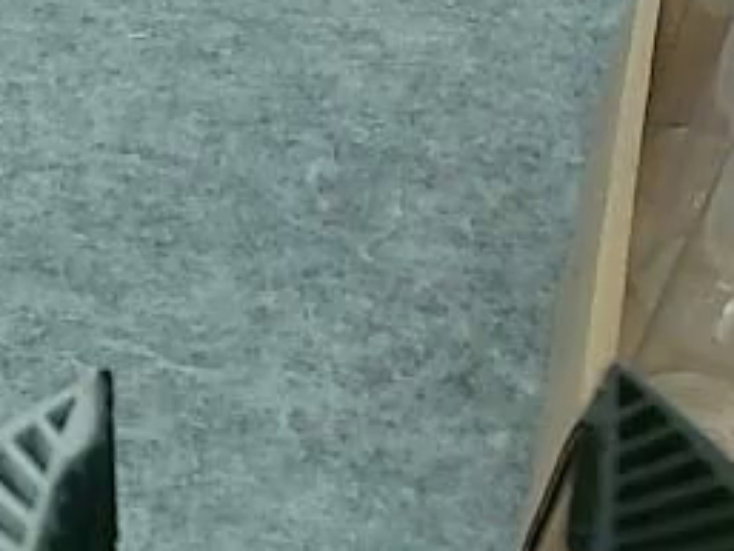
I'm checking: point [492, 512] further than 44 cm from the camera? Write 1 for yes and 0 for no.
0
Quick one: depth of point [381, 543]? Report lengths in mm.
277 mm
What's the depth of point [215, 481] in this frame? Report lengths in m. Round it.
0.28 m
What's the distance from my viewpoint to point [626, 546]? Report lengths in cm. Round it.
11 cm
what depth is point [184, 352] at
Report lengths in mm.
312 mm
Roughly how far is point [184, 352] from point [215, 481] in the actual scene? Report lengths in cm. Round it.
4 cm
